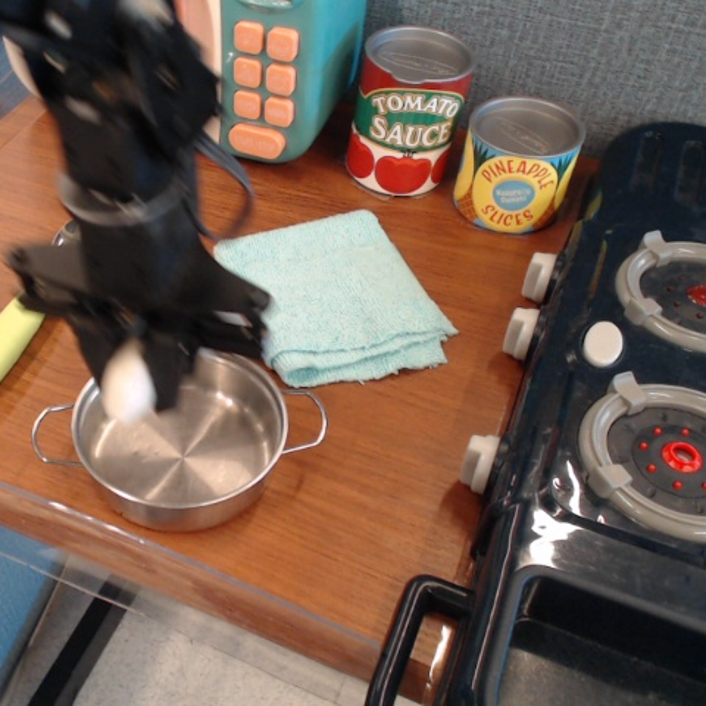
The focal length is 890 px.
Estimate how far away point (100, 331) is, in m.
0.334
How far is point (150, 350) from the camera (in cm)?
33.3
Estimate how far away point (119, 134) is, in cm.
26.1
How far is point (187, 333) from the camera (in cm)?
32.9
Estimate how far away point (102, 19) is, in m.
0.218
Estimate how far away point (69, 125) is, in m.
0.269
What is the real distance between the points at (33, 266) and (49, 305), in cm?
2.1
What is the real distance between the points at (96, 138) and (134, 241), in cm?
4.0
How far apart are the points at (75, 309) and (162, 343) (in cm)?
3.7
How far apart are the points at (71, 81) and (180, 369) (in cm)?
11.5
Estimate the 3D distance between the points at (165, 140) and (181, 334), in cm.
8.4
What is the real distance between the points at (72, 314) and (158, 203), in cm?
7.1
